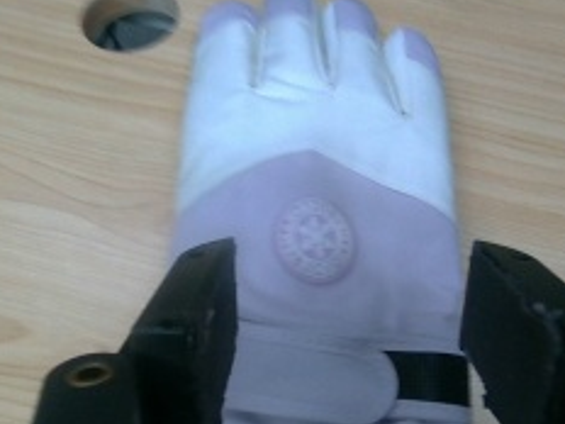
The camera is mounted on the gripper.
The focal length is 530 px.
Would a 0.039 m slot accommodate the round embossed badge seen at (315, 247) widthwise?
yes
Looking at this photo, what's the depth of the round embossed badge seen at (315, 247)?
Roughly 17.4 cm.
